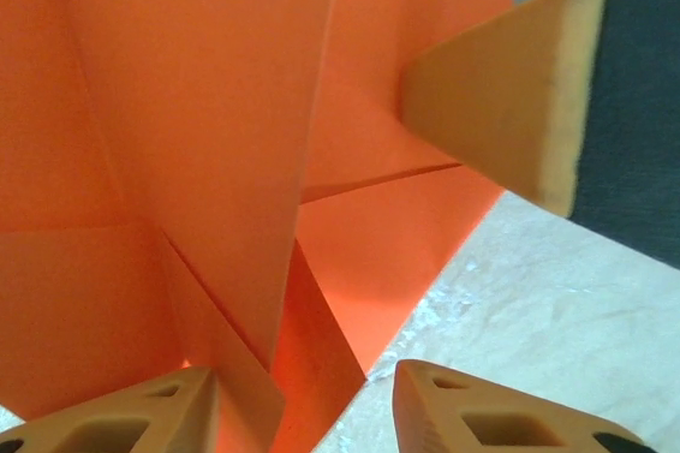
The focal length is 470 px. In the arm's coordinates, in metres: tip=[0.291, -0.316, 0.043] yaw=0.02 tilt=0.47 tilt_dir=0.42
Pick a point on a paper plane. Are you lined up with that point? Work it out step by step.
Paper plane: at (160, 107)
Going straight down, the gripper lands at: (261, 327)
Offset right in the image ≈ -0.022 m
Offset up in the image ≈ 0.053 m
Image right, in the arm's axes = (cos(yaw), sin(yaw)) = (cos(0.02), sin(0.02)) = (1.000, 0.020)
Image up, in the arm's axes = (-sin(yaw), cos(yaw)) = (-0.020, 1.000)
Move = offset right × image right + offset up × image up = -0.022 × (1.000, 0.020) + 0.053 × (-0.020, 1.000) = (-0.023, 0.053) m
Target = tip + move = (0.291, -0.316) + (-0.023, 0.053) = (0.268, -0.263) m
Length of the move = √((-0.023)² + 0.053²) = 0.058 m
Lined up (within 0.02 m)? 0.058 ≥ 0.02, so no
